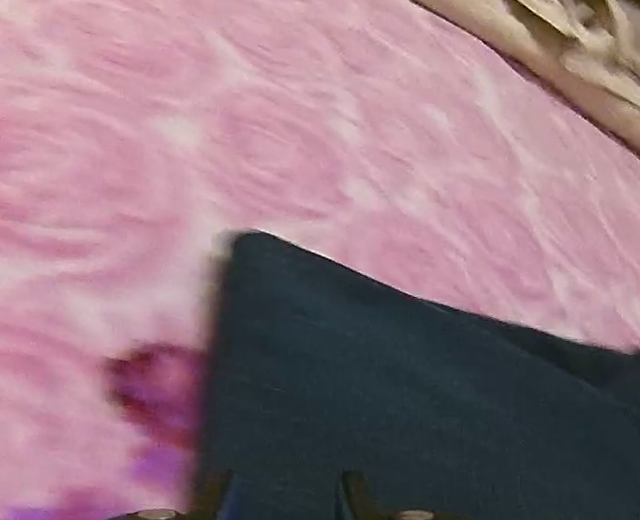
Relative to the camera, pixel (122, 47) sits at a depth of 13.8 inches.
The vector from pixel (425, 471) to pixel (134, 242) has a length of 5.4 inches.
Pixel (446, 130) is more remote from the camera than pixel (472, 439) by 10.1 inches.
Along the camera's viewing axis, pixel (134, 242) is 10.1 inches out.
